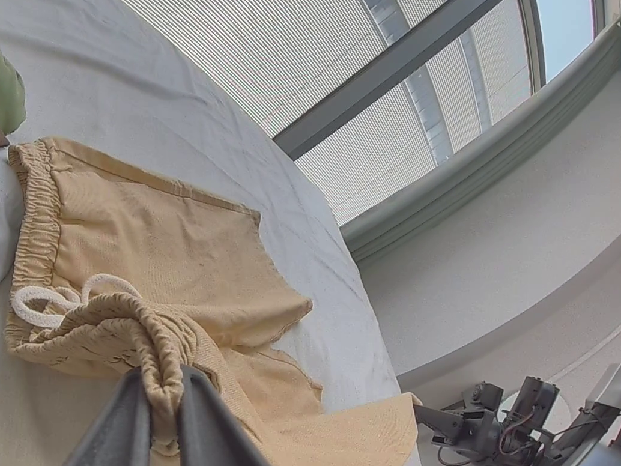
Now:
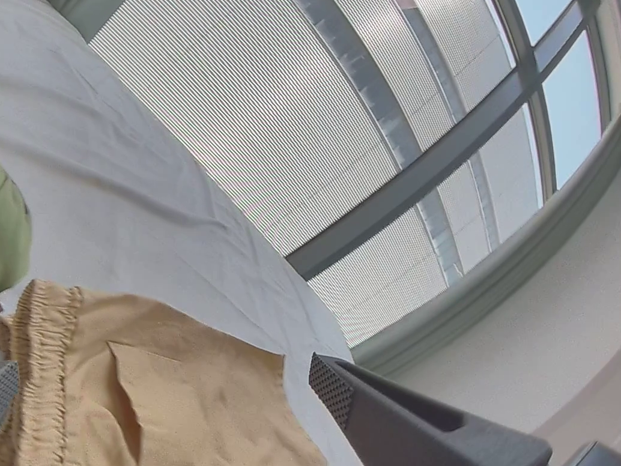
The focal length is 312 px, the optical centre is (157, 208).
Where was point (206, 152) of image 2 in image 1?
[184, 37]
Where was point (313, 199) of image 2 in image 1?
[295, 78]
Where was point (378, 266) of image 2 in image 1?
[363, 145]
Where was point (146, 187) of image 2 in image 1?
[123, 64]
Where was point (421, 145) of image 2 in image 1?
[411, 24]
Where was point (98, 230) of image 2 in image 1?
[81, 97]
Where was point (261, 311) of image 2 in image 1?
[244, 175]
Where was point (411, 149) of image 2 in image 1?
[401, 30]
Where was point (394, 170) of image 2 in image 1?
[377, 49]
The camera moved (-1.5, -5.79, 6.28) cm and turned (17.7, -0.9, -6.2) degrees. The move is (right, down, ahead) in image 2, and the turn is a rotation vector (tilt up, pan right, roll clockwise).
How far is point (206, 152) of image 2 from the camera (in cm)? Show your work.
Match in image 1: (184, 37)
Lens distortion: too large to triangulate
Depth by eye ≈ 121.8 cm
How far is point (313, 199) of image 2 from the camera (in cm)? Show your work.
Match in image 1: (295, 78)
Lens distortion: too large to triangulate
Depth by eye ≈ 129.5 cm
